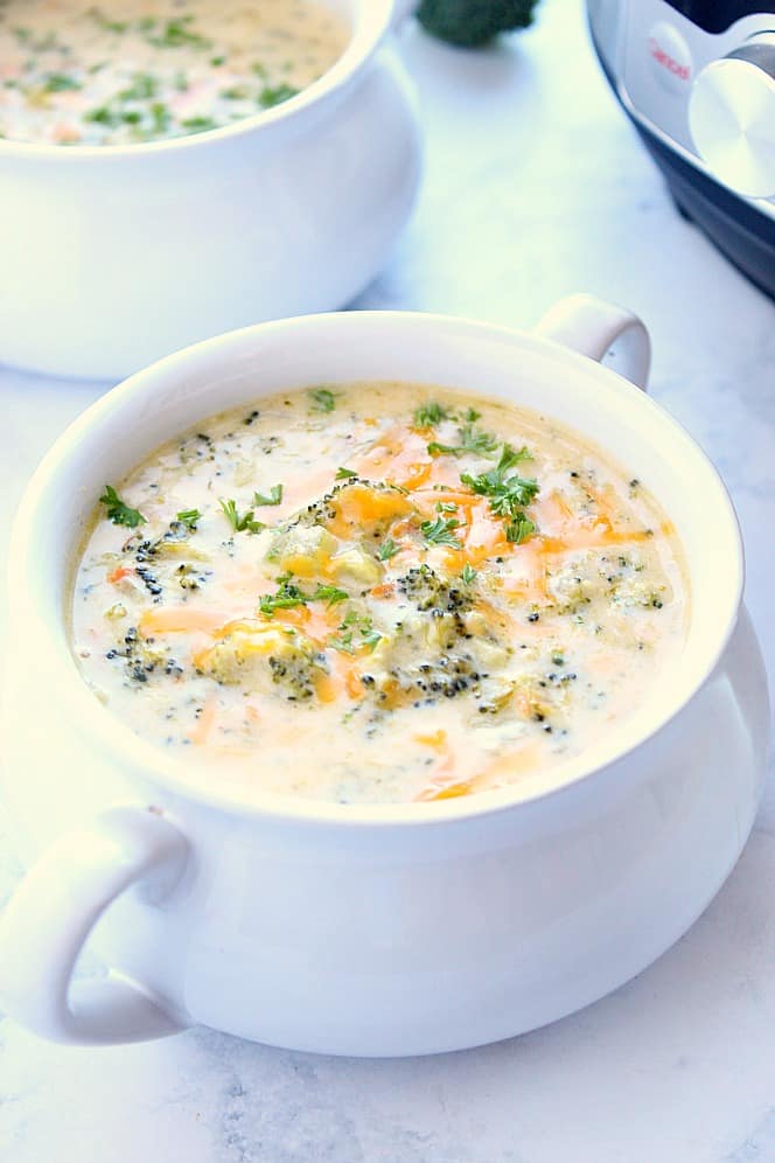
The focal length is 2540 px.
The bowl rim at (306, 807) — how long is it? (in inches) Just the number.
4.8
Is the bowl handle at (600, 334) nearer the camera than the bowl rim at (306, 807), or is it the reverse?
bowl rim
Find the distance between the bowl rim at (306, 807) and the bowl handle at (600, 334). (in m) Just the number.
0.148
